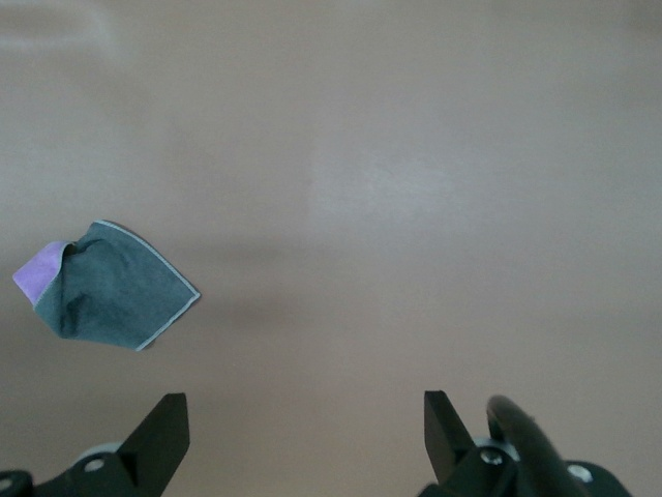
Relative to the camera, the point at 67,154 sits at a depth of 0.564 metres.
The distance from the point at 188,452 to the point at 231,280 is 0.275 metres.
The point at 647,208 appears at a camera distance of 0.576 metres.
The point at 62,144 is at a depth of 0.563 metres.
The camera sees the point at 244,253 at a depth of 0.578 metres.
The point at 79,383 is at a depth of 0.594 metres.
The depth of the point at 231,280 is 0.581 metres.
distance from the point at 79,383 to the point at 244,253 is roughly 0.320 metres
